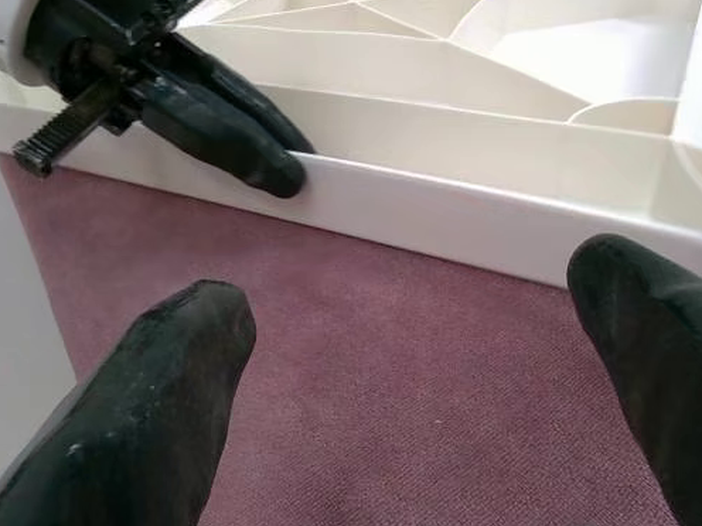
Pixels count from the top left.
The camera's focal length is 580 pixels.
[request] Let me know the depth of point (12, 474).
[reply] 6.0 centimetres
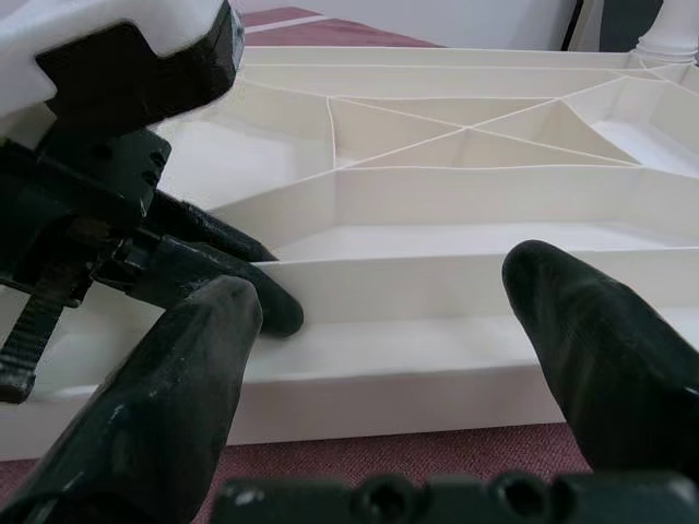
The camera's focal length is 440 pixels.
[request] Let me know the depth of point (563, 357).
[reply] 7.9 centimetres
